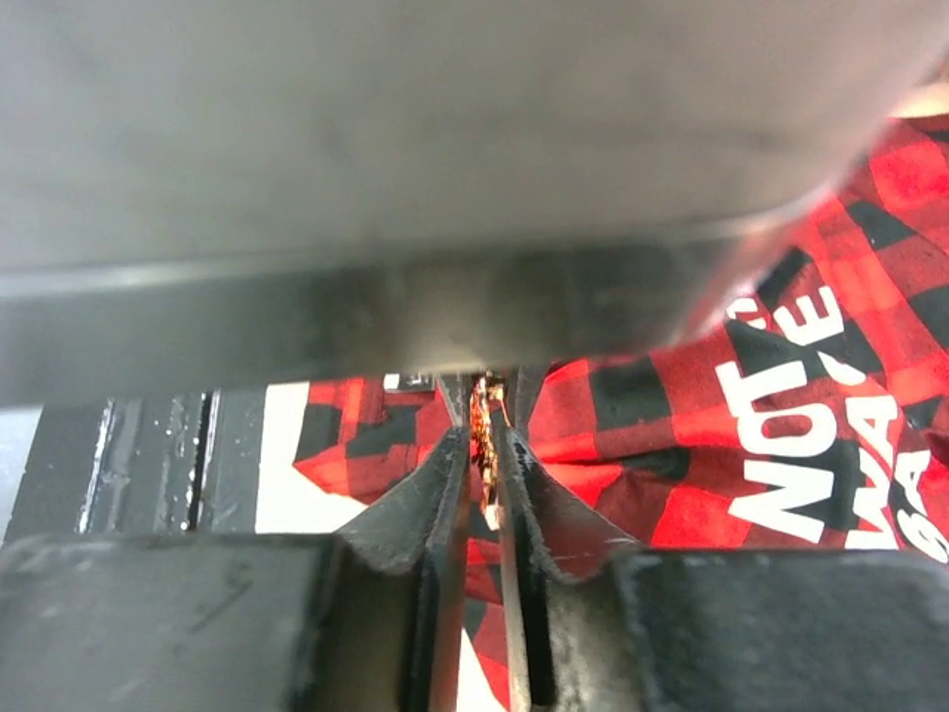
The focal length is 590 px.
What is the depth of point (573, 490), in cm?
9.6
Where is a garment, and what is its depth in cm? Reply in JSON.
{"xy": [792, 429], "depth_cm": 24.6}
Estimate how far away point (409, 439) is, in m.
0.323
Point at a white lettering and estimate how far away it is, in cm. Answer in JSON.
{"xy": [805, 485], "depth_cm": 24.9}
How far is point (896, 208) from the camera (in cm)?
39.1
